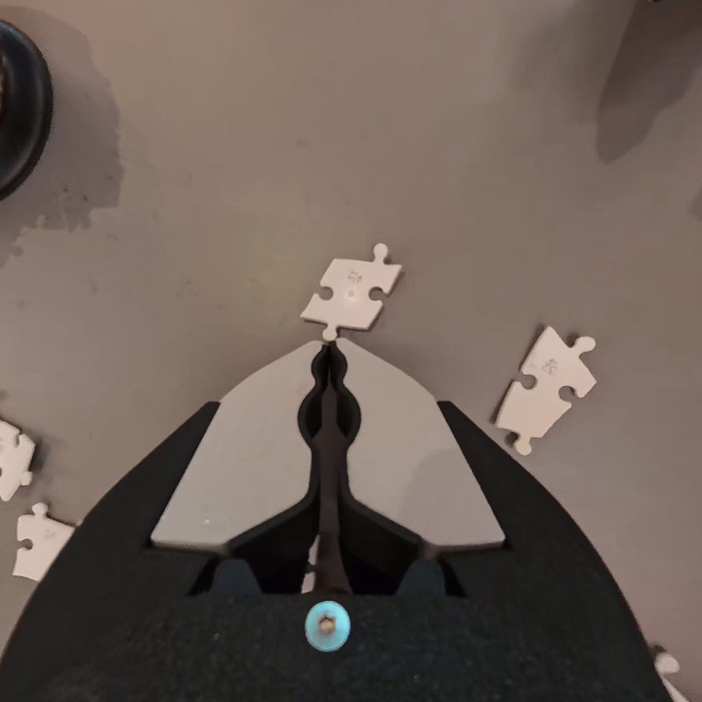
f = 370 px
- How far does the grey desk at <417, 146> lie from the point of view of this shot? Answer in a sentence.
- From where the picture was taken, the grey desk at <417, 146> is about 14.9 cm away.
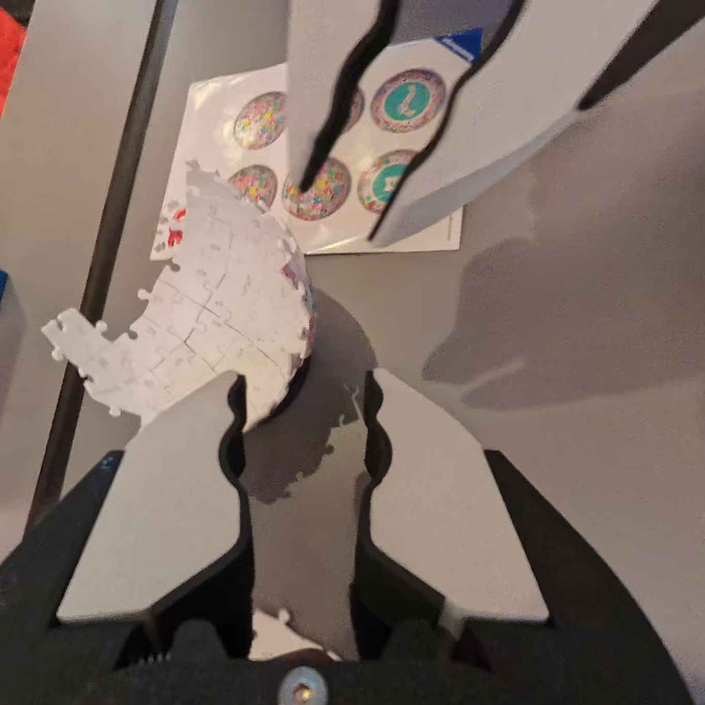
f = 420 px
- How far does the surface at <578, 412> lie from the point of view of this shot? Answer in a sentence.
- From where the picture was taken, the surface at <578, 412> is about 20.8 cm away.
